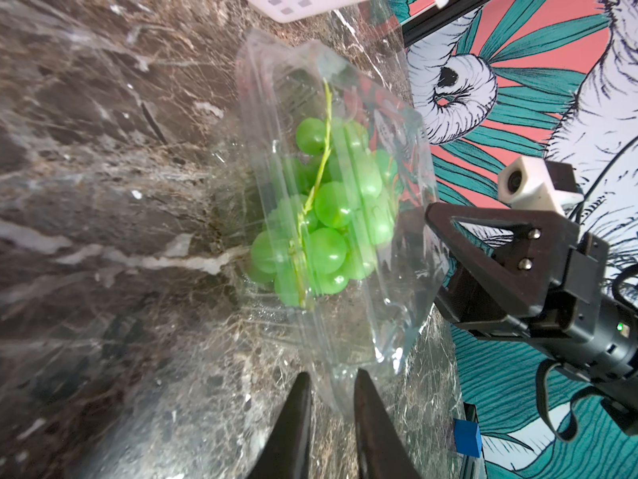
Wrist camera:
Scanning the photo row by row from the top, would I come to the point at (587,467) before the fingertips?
No.

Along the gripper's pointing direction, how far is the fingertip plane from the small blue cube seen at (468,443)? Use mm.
To be level with the small blue cube seen at (468,443), the gripper must still advance 153 mm.

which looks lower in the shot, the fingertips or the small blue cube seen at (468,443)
In the shot, the small blue cube seen at (468,443) appears lower than the fingertips.

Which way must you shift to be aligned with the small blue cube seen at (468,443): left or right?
Measured against the claw, the small blue cube seen at (468,443) lies right.

